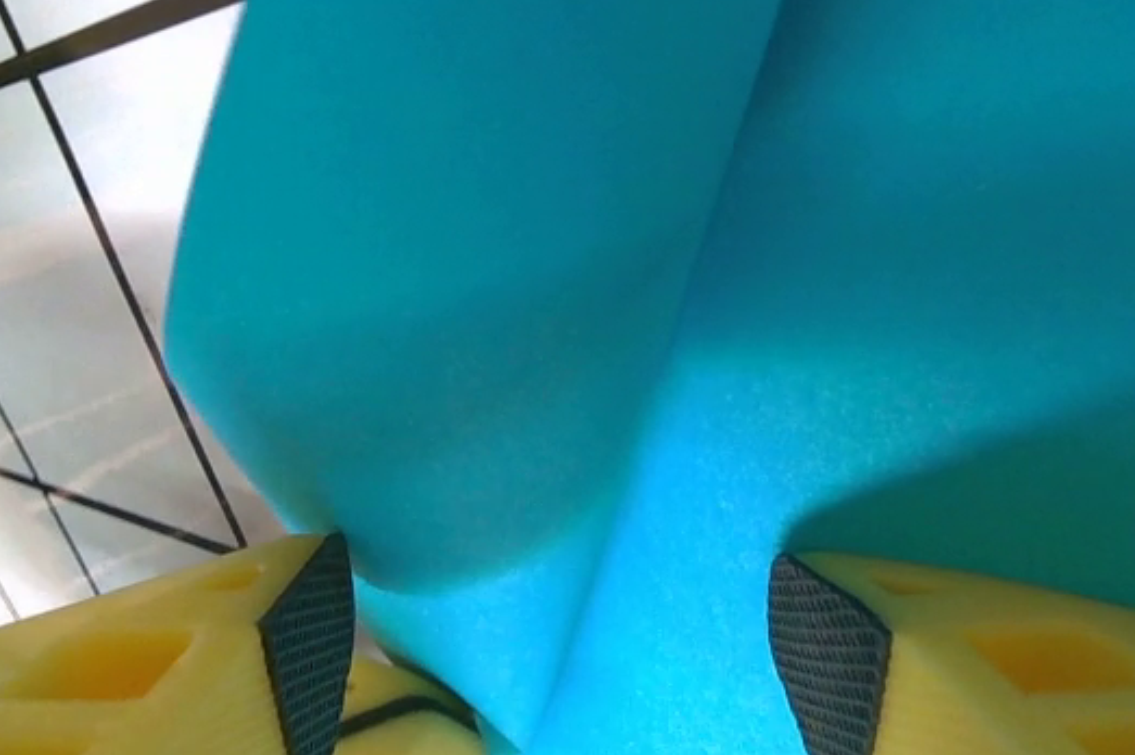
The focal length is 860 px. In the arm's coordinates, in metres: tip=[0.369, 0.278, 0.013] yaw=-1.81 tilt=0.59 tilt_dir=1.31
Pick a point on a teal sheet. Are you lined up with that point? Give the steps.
Teal sheet: at (953, 339)
Spot straight below the gripper: (614, 529)
Gap right in the picture ~ 0.031 m
Gap up in the picture ~ 0.035 m
Picture right, in the arm's axes = (cos(yaw), sin(yaw)) = (cos(-1.81), sin(-1.81)) = (-0.237, -0.972)
Picture up, in the arm's axes = (-sin(yaw), cos(yaw)) = (0.972, -0.237)
Move = gap right * picture right + gap up * picture up = 0.031 * (-0.237, -0.972) + 0.035 * (0.972, -0.237) = (0.027, -0.038) m
New position = tip + move = (0.369, 0.278) + (0.027, -0.038) = (0.396, 0.240) m
Length of the move = sqrt(0.027**2 + (-0.038)**2) = 0.047 m
Lined up (within 0.02 m)? 0.047 >= 0.02, so no
